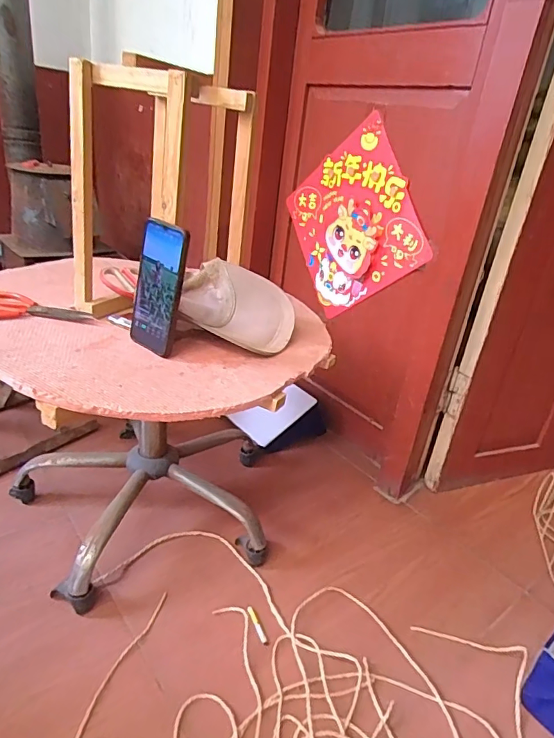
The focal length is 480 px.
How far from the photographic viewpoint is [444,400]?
101.5 cm

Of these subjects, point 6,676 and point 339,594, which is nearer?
point 6,676

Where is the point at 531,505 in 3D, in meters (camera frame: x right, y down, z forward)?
(0.554, 0.297, 1.042)

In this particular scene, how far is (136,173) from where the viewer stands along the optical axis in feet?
4.81

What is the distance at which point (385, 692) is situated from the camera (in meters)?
0.66

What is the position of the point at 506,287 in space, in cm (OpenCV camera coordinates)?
(41.6, -14.8, 86.7)

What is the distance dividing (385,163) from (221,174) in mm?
379

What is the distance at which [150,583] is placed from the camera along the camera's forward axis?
779 millimetres

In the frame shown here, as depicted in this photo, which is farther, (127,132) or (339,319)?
(127,132)

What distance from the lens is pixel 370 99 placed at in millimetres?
954

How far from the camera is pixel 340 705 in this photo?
25.24 inches

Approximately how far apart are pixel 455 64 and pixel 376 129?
0.18 m

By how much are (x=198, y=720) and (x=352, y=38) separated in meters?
1.17

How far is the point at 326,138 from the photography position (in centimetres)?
107.3

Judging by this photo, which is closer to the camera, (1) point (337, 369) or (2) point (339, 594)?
(2) point (339, 594)

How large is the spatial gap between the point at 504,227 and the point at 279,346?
0.46m

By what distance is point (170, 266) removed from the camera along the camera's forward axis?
580 mm

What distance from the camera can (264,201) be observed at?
1184 mm

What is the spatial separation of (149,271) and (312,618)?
0.57 meters

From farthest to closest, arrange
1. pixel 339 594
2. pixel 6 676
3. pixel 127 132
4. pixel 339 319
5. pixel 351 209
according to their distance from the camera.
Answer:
pixel 127 132, pixel 339 319, pixel 351 209, pixel 339 594, pixel 6 676

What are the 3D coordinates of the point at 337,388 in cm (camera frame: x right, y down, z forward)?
(15.1, 4.9, 119.3)

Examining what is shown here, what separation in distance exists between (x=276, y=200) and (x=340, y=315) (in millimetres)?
333

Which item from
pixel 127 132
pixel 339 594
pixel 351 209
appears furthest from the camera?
pixel 127 132
